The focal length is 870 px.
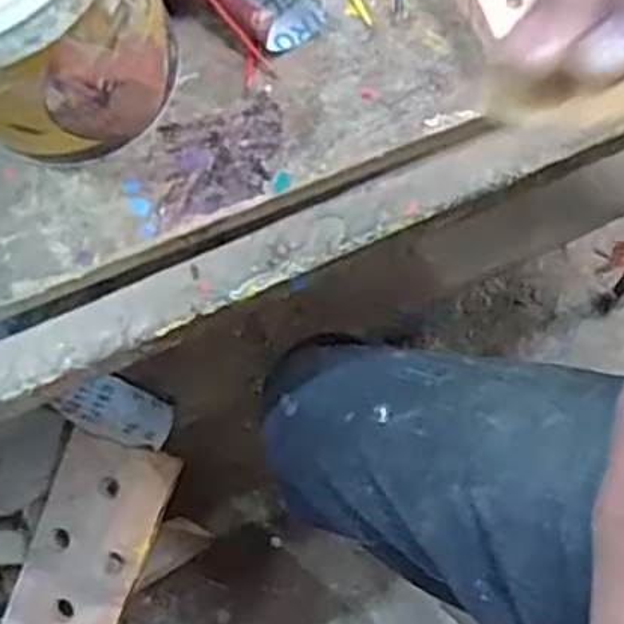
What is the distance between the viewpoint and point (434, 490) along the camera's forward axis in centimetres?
47.9

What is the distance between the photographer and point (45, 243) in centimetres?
44.9

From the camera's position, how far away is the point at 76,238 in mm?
449

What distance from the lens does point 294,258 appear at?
0.449 metres

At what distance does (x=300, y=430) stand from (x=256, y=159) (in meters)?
0.174

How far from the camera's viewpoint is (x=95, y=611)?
718 millimetres

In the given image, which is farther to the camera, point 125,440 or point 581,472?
point 125,440

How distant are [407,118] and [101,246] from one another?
0.163m

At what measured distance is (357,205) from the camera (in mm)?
452

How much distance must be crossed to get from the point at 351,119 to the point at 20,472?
0.470 m

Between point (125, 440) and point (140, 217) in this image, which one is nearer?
point (140, 217)

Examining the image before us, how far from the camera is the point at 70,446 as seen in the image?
28.47 inches

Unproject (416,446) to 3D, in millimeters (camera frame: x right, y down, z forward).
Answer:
(59, 76, 487)

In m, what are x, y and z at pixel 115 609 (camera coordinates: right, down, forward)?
(-0.158, 0.241, 0.715)

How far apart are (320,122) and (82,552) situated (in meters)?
0.449

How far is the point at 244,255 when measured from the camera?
45.3 centimetres

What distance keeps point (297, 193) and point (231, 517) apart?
67.4cm

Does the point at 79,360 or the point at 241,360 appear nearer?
the point at 79,360

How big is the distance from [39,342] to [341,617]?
63.5cm

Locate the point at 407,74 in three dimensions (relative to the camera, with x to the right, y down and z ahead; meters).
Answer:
(0.048, -0.118, 0.442)

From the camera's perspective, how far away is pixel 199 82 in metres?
0.458
